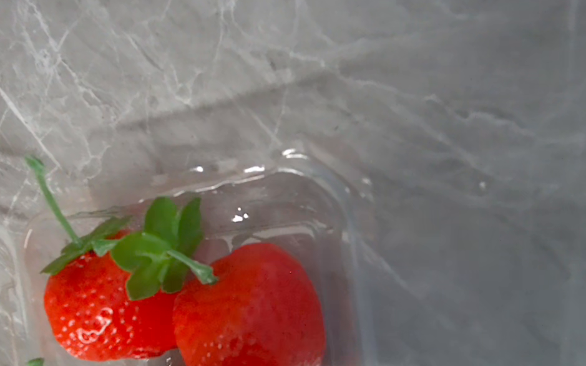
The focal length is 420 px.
The camera's distance to the spot at pixel (377, 103) is greater than its distance to the spot at pixel (229, 332) by 2.3 centimetres.
The camera's distance to the spot at pixel (51, 184) is greater than its distance to the spot at pixel (464, 226) by 3.9 centimetres.
The distance from the camera to the spot at pixel (292, 148) is 12.8 centimetres.
The scene depth at the spot at pixel (335, 283) is 12.4 centimetres.
The depth of the spot at pixel (334, 73) is 12.4 centimetres.
The vector from the spot at pixel (377, 103) to the spot at pixel (51, 184) has a length of 12.2 centimetres.
